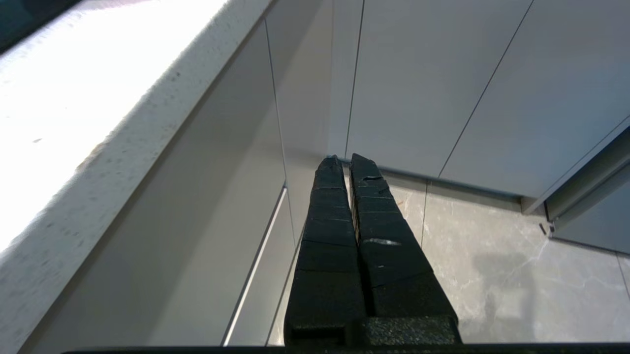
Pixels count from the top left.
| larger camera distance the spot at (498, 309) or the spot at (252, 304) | spot at (498, 309) |
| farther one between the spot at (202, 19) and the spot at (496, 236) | spot at (496, 236) |
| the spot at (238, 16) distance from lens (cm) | 26.2 |
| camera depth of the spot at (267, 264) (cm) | 60.2 |
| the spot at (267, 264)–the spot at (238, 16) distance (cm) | 44.9 |
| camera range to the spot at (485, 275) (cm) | 93.9 |
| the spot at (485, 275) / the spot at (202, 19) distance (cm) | 100.8 |
